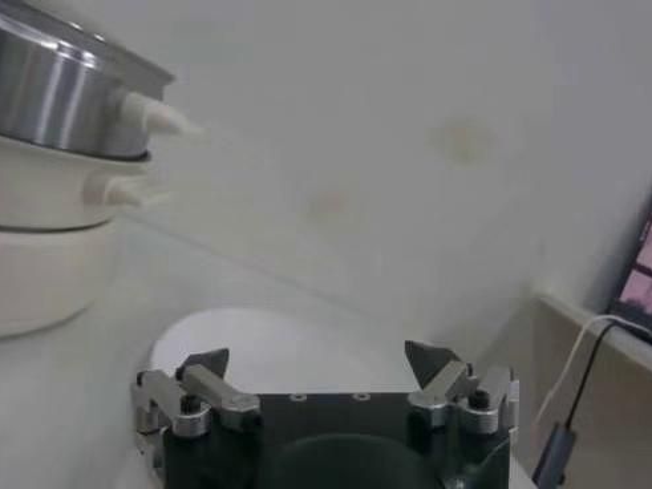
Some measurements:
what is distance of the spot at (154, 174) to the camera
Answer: Estimated at 642 mm.
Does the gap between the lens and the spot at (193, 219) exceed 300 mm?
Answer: yes
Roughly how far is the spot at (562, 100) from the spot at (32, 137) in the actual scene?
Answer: Just about 724 mm.
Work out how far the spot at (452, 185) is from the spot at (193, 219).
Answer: Straight line: 409 mm.
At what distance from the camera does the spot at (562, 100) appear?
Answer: It's roughly 702 mm from the lens.
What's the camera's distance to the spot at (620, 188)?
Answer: The depth is 746 mm.
